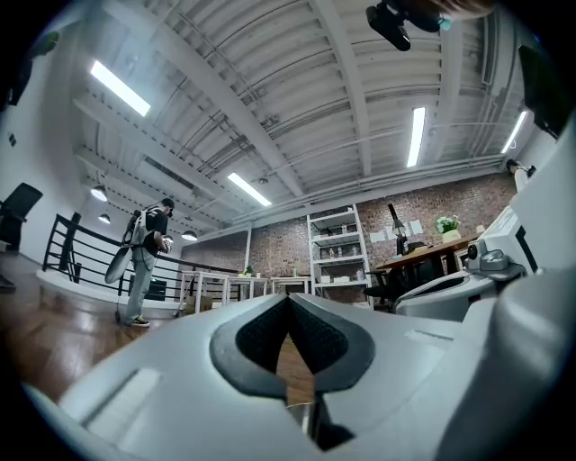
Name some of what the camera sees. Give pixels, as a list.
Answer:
- shiny round steel wastebasket (301, 415)

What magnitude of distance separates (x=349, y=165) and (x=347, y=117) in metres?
1.134

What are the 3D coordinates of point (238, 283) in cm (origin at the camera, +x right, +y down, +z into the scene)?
(-119.2, 139.2, 308.6)

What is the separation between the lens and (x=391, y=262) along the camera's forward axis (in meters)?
0.771

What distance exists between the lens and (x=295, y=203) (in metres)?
3.493

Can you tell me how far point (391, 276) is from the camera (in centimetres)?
132.8

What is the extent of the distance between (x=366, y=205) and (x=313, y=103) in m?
2.402

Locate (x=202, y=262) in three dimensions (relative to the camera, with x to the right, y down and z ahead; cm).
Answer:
(-369.3, 156.8, 526.9)

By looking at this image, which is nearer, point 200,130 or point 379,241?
point 200,130

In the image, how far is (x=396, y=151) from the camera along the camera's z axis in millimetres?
2185

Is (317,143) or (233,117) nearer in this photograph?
(233,117)

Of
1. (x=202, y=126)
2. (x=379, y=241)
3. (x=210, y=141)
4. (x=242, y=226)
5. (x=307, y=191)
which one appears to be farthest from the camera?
(x=242, y=226)

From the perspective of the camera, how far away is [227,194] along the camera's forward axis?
3.529 meters

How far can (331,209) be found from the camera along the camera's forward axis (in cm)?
336.1

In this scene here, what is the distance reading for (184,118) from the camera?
1588mm

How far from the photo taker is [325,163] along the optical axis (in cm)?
275.2

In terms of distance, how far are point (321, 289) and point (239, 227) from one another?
137.32 inches

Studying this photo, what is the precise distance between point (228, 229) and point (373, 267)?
469.1 centimetres
